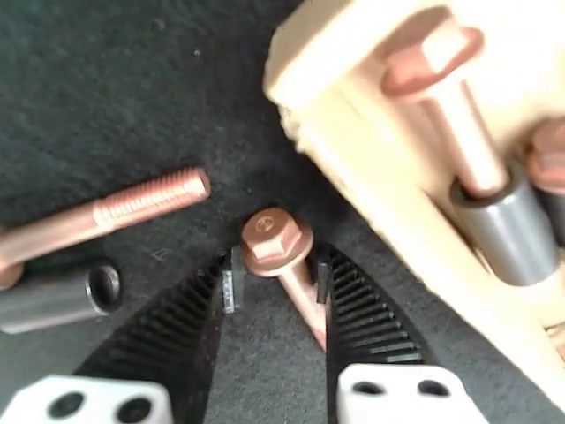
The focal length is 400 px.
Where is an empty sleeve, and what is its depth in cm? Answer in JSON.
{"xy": [62, 299], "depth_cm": 12.8}
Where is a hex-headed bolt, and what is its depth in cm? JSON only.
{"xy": [276, 243], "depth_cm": 11.3}
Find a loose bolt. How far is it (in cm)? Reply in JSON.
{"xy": [132, 212], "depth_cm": 11.7}
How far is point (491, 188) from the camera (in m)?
0.100
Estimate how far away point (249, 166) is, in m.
0.118
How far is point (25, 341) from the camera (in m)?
0.155
